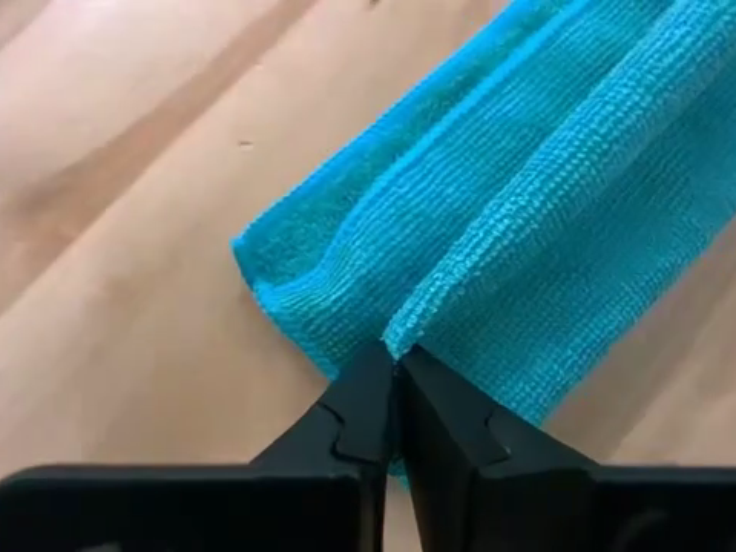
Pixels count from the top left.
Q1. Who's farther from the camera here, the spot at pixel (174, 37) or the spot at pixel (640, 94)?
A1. The spot at pixel (174, 37) is further.

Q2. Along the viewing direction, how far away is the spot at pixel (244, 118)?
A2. It's roughly 14.3 cm from the lens.

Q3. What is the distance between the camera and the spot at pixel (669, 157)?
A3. Looks like 13.2 cm.

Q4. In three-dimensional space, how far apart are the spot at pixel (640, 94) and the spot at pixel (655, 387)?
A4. Best guess: 7.7 cm.

